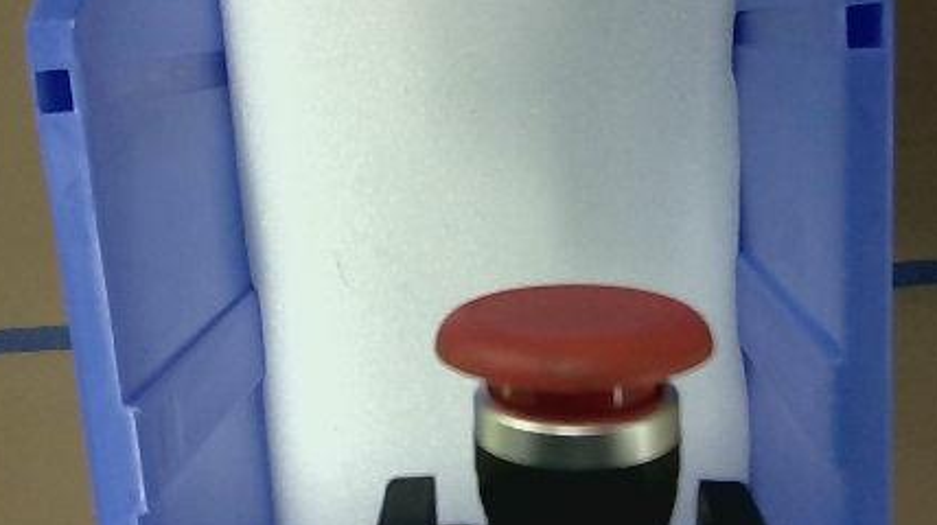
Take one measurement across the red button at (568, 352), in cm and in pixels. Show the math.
True span ≈ 3.9 cm
Edges: (438, 352), (710, 352)
Span in pixels = 710 − 438 = 272 px
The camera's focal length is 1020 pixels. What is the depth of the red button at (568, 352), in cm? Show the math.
Depth = focal length × true span / span in pixels = 1020 × 3.9 / 272 = 14.6 cm
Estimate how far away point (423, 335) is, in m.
0.361
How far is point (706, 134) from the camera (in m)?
0.348
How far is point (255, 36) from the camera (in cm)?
34.6
